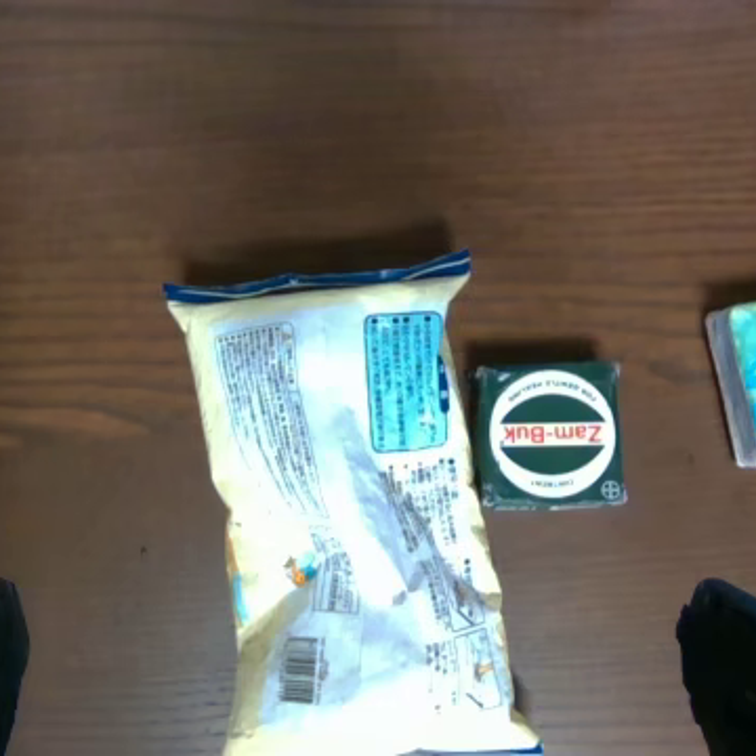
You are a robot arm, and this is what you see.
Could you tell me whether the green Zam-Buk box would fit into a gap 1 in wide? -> Nope
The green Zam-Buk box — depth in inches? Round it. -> Roughly 12 in
